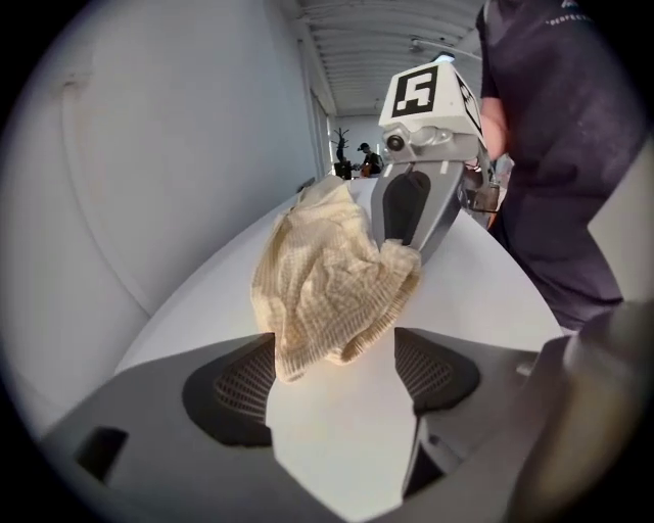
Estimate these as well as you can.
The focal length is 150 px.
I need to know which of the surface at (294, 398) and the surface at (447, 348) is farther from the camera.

The surface at (294, 398)

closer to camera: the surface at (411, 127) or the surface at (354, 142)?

The surface at (411, 127)

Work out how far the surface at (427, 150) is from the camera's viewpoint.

4.3 inches

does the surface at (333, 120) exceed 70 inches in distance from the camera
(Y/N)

Y

